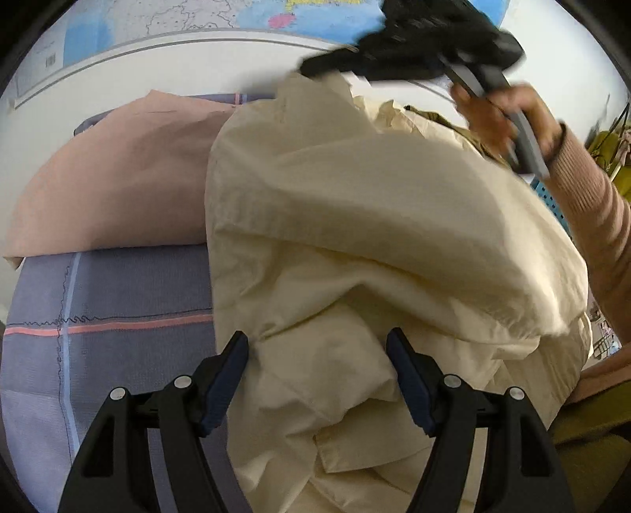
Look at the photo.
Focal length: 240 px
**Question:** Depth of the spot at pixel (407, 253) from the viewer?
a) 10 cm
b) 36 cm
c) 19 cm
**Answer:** a

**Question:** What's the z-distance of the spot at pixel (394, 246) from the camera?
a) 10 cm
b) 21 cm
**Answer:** a

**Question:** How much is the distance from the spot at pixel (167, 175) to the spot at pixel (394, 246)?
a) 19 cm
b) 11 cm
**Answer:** a

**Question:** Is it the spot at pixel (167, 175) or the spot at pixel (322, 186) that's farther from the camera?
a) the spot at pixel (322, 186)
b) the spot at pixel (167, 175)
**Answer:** b

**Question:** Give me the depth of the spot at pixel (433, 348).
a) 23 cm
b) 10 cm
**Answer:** b

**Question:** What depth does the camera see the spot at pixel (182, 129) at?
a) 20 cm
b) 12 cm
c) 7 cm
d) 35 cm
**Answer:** a

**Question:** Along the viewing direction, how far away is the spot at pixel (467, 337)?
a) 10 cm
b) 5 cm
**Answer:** a

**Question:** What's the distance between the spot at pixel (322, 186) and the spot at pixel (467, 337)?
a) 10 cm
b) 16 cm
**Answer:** a

